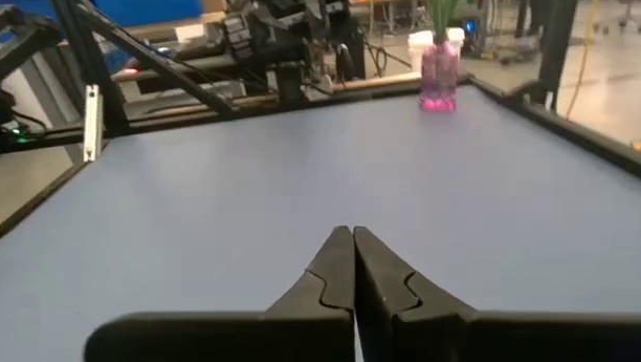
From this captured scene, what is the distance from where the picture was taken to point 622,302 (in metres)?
0.23

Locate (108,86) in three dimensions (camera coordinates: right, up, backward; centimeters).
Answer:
(-40.5, 18.0, -64.2)

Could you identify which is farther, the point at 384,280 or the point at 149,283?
the point at 149,283

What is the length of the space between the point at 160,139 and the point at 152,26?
171.4cm

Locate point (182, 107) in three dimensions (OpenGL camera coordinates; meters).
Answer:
(-0.309, 0.165, -0.759)

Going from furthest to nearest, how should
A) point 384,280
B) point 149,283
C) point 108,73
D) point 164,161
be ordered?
point 108,73
point 164,161
point 149,283
point 384,280

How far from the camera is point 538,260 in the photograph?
27.4 cm

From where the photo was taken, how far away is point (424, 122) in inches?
22.82

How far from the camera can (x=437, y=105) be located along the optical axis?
60.4 centimetres

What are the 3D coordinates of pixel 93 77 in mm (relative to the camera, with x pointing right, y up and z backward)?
(-423, 193, -627)

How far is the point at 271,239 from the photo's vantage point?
0.34 metres

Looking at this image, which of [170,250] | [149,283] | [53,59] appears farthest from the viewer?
[53,59]

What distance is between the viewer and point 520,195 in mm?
359

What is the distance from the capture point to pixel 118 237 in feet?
1.23

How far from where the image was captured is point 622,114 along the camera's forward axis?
255.4 cm

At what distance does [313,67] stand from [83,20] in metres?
0.42

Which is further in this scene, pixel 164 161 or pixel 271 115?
pixel 271 115

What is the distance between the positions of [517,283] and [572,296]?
0.04 m

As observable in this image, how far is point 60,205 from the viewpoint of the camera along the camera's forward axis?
46.1 centimetres

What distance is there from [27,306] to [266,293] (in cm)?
21.5

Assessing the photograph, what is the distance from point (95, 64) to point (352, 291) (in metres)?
0.73

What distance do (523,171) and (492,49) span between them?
4.46m

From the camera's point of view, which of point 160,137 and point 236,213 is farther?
point 160,137
